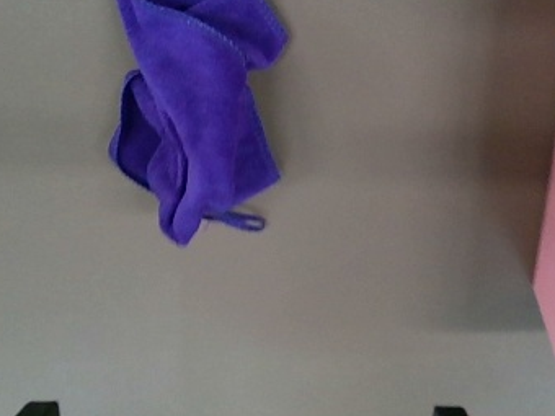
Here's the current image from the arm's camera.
- whats closer to the camera the purple cloth located at (196,119) or the spot at pixel (150,325)
= purple cloth located at (196,119)
- How far does the camera sit from the spot at pixel (477,82)? [m] A rough figure will do. Just the number.
= 0.40
- Checking: how far is the purple cloth located at (196,119) from the spot at pixel (217,380)? [m] A rough figure will do. Just the number.
= 0.28
- Which one's further back, the spot at pixel (470,95) or the spot at pixel (13,274)?
= spot at pixel (13,274)
- What's the depth to the spot at pixel (84,281)? [m] A rough figure will do. Just the number.
= 0.50
- Find the distance between the spot at pixel (217,380) and the camera. [m] A rough figure will do. Just the number.
= 0.55
- I'd like the distance from the camera to the spot at pixel (348,362). [m] A rough figure will do. Just the number.
= 0.53
